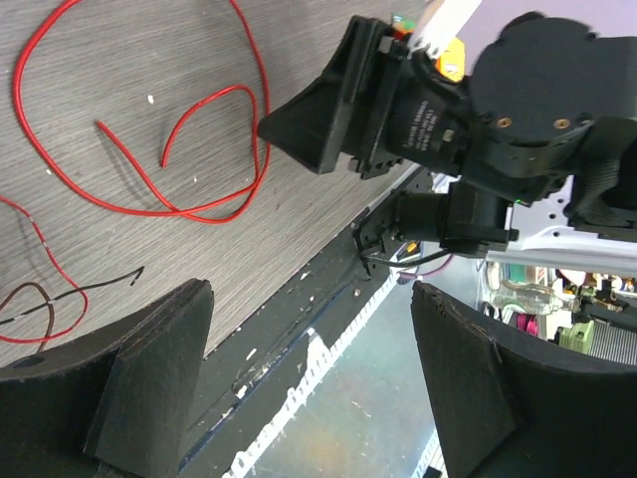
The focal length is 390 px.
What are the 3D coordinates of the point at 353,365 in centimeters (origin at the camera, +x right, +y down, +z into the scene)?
(4.2, 15.2, 47.6)

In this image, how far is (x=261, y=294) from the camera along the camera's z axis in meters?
0.353

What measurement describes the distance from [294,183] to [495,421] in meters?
0.313

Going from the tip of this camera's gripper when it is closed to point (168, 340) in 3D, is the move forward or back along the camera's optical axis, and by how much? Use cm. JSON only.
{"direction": "back", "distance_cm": 4.5}

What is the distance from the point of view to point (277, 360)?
37.5 cm

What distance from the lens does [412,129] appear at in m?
0.253

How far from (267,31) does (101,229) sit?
0.215 meters

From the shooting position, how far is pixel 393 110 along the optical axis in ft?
0.839

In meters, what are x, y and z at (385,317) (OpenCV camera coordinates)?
(0.089, 0.102, 0.527)

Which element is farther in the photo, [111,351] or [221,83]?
[221,83]

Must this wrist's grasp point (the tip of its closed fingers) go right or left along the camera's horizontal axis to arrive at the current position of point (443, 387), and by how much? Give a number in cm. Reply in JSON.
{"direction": "right", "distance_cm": 3.9}

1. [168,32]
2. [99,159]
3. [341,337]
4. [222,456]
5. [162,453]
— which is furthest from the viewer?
[341,337]

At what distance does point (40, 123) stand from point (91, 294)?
0.103m

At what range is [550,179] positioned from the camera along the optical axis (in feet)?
0.730

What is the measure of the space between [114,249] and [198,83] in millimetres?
134

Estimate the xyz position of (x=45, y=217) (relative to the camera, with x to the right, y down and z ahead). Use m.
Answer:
(-0.157, -0.013, 0.221)

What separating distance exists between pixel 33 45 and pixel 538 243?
17.46 inches

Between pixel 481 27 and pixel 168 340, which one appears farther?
pixel 481 27

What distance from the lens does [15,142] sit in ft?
0.679

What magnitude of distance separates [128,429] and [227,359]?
10.15 inches

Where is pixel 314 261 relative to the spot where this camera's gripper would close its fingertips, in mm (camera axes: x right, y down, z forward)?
(-2, 3, 257)

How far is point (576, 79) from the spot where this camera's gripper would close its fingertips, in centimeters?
14.0

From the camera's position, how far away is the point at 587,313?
1.252 meters

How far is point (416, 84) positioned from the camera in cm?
25.1

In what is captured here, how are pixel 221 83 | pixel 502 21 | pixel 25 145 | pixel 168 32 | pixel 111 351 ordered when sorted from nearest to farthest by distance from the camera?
pixel 111 351 → pixel 25 145 → pixel 168 32 → pixel 221 83 → pixel 502 21

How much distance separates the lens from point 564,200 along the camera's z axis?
39.2 centimetres

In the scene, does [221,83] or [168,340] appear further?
[221,83]
